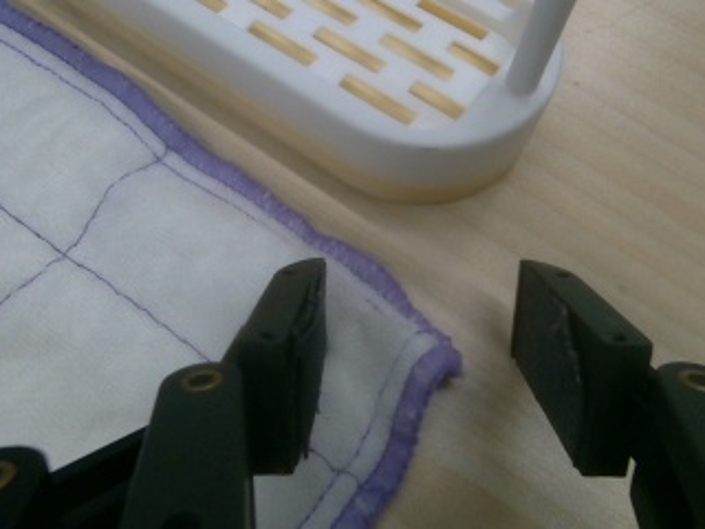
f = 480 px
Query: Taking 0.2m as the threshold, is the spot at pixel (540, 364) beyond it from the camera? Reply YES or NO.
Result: NO
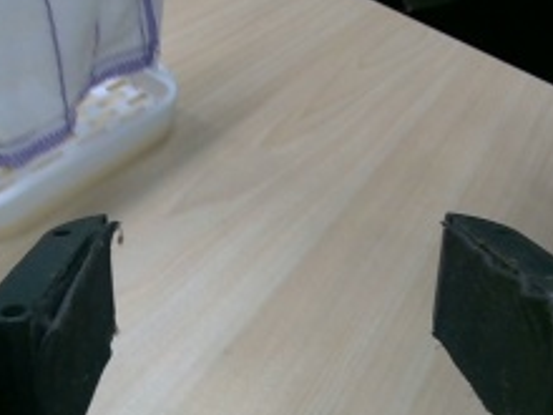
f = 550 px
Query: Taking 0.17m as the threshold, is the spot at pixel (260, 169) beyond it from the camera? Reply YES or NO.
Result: YES
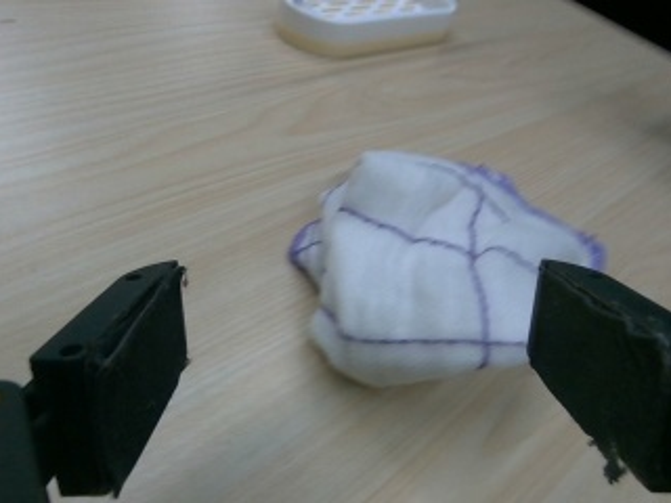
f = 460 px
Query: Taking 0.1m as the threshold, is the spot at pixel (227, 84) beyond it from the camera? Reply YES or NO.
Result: YES
